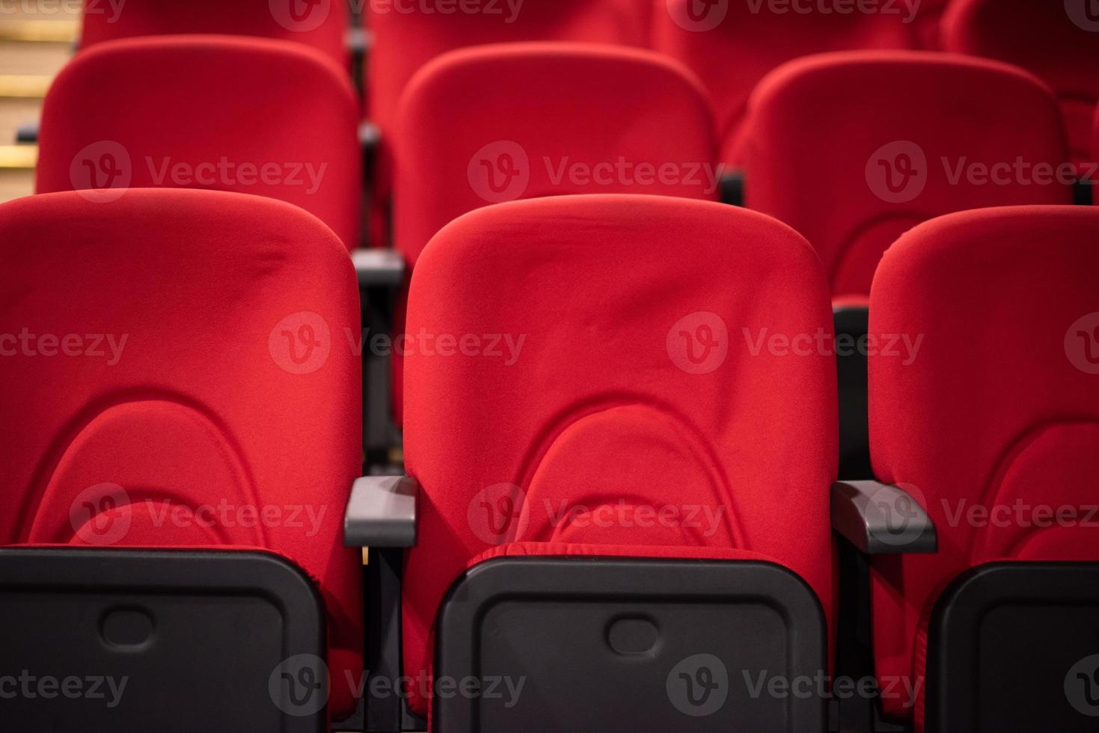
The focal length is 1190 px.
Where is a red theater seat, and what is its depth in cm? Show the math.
Location: (545, 132)
Edge pixels: (397, 158), (707, 105)
Size in the image = √((707 - 397)² + (158 - 105)²) = 314 px
True size ≈ 49.0 cm
Depth = focal length × true size / size in the image = 1190 × 49.0 / 314 = 185.7 cm
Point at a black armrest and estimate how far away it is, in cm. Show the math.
Location: (881, 519)
Edge pixels: (832, 498), (937, 543)
Size in the image = √((937 - 832)² + (543 - 498)²) = 114 px
True size ≈ 11.8 cm
Depth = focal length × true size / size in the image = 1190 × 11.8 / 114 = 123.2 cm
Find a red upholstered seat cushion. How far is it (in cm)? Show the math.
Location: (614, 388)
Edge pixels: (408, 419), (830, 357)
Size in the image = √((830 - 408)² + (419 - 357)²) = 427 px
True size ≈ 47.5 cm
Depth = focal length × true size / size in the image = 1190 × 47.5 / 427 = 132.4 cm
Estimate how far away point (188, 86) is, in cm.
183.7
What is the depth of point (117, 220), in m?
1.31
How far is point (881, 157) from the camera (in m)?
1.84
